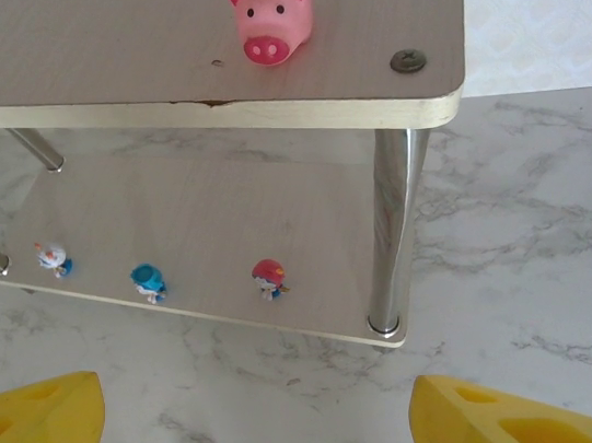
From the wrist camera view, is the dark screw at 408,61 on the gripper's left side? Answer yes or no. no
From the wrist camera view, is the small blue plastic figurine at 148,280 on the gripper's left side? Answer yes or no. yes
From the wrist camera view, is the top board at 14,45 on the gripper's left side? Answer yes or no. yes
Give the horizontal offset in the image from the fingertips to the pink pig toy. right: 0.5 cm
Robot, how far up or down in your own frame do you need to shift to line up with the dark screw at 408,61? up: 6.2 cm
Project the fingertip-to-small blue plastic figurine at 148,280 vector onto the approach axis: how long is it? 29.3 cm
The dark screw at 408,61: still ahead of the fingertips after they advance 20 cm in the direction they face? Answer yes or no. no
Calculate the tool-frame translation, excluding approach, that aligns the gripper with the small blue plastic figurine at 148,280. left: 10.7 cm and down: 15.0 cm
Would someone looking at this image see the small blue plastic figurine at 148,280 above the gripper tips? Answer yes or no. yes
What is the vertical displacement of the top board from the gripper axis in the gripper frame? up: 6.6 cm
